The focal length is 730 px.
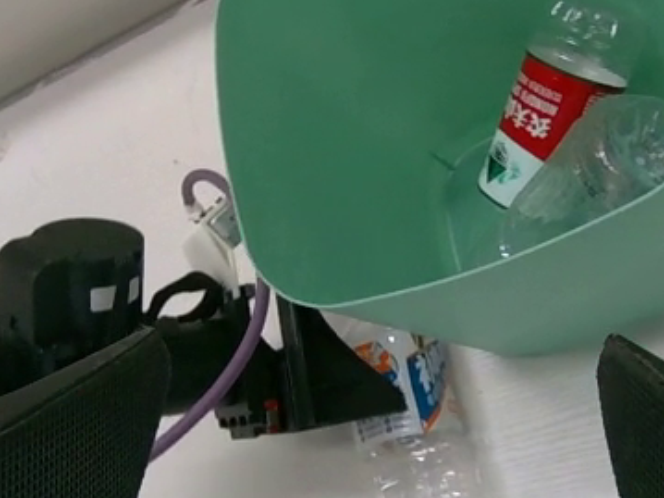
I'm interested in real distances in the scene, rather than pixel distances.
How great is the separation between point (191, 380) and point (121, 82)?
0.460 m

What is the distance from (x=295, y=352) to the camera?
439mm

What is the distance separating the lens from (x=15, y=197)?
0.831 m

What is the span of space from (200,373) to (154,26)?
1.573 ft

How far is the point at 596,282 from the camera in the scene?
1.045 feet

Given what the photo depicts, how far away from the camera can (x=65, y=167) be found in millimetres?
802

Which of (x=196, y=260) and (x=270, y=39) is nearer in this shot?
(x=270, y=39)

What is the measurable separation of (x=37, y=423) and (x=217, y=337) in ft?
1.140

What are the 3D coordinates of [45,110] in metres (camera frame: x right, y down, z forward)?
(-0.317, -0.154, 0.846)

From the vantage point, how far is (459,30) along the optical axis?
1.476 feet

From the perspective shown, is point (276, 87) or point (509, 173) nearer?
point (276, 87)

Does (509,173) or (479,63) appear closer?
(509,173)

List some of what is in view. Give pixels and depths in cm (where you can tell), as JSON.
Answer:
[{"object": "unlabelled bottle", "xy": [605, 163]}, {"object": "red-labelled bottle", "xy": [550, 117], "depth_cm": 40.8}]

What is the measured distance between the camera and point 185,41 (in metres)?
0.760

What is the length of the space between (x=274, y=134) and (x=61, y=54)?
0.571m

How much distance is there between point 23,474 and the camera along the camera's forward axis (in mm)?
100

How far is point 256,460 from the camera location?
1.935ft

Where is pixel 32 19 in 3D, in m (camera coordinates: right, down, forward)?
(-0.311, -0.240, 0.797)
